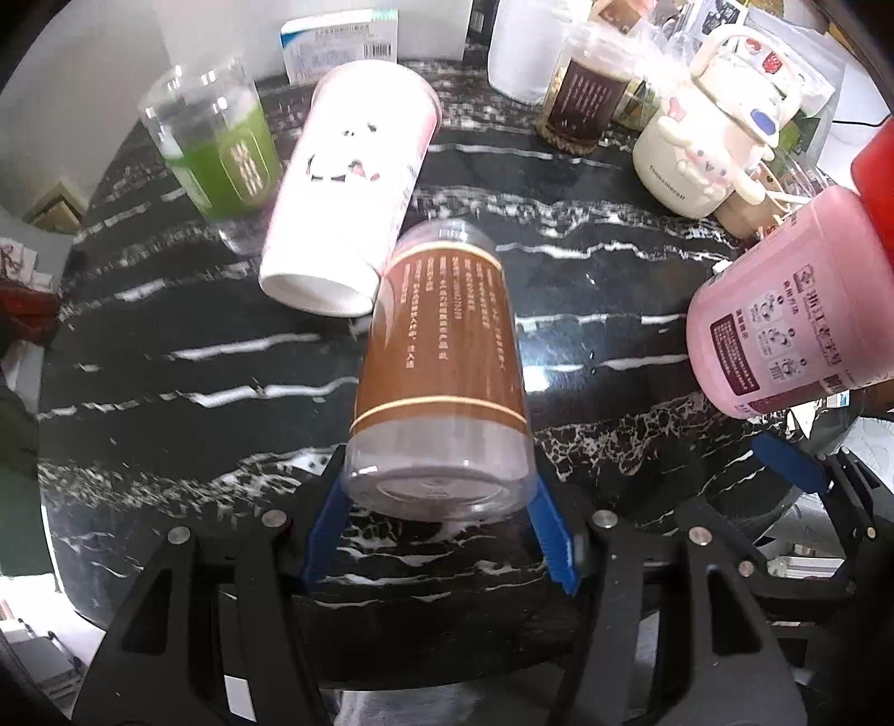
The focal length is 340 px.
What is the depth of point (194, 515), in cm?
14.6
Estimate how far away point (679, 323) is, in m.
0.210
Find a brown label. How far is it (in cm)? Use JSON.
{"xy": [442, 354], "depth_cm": 10.2}
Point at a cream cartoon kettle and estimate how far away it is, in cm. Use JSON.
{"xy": [687, 139], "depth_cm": 16.2}
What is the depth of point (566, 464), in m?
0.176
